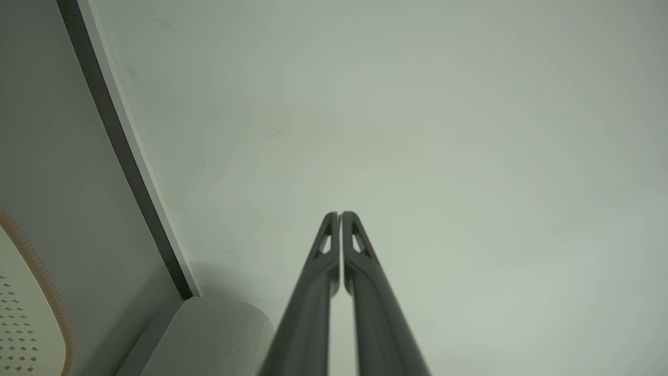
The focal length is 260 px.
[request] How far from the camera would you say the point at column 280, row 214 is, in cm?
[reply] The point at column 280, row 214 sits about 66.9 centimeters away.
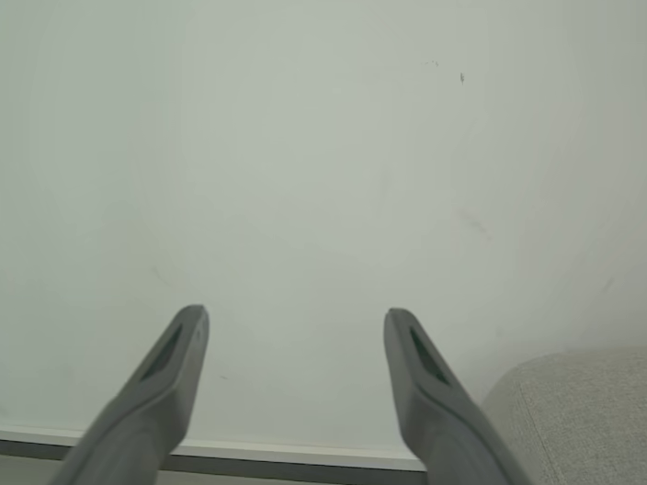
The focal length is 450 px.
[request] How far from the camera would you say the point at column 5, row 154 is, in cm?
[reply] The point at column 5, row 154 sits about 61.0 centimeters away.
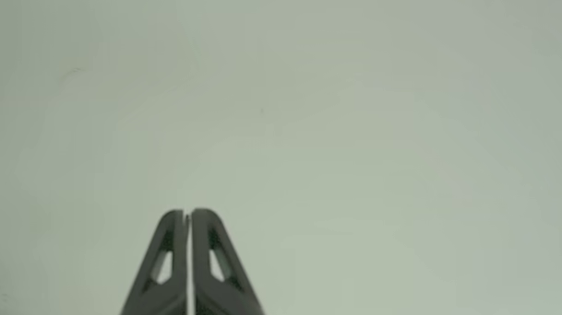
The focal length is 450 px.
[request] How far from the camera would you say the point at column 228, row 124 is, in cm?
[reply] The point at column 228, row 124 sits about 59.9 centimeters away.
